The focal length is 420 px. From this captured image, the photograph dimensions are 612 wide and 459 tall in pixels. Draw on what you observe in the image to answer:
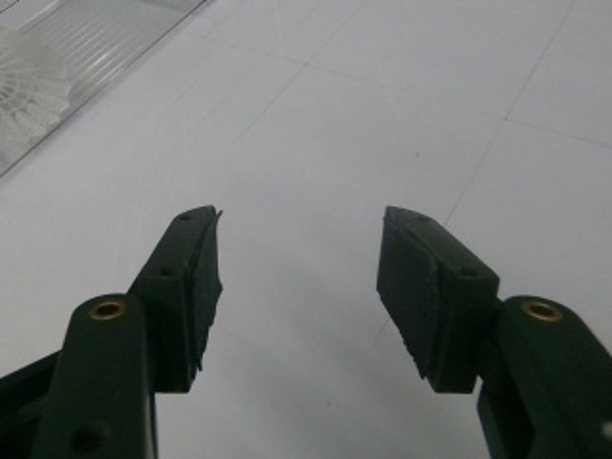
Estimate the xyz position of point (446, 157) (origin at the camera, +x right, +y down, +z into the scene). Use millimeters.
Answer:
(68, -35, 210)

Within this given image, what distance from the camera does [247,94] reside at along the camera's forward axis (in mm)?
255

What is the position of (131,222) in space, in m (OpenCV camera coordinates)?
(-0.092, -0.004, 0.212)

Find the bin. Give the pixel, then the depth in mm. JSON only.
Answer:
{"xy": [92, 37], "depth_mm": 317}

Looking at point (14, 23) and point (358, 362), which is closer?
point (358, 362)

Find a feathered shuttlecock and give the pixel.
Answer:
(6, 87)

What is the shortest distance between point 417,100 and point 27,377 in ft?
0.73

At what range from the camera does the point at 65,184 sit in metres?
0.23

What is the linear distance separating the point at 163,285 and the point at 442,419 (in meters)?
0.12

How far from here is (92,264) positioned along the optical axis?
20.0 cm

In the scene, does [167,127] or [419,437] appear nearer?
[419,437]

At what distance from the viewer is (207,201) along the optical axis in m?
0.21

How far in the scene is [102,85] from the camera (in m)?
0.28

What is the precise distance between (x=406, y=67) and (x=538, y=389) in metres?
0.23

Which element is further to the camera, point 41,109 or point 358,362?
point 41,109

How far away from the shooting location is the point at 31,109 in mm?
272

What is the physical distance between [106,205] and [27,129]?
0.347 feet

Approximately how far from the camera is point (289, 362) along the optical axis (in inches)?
6.46

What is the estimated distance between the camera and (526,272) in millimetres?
173
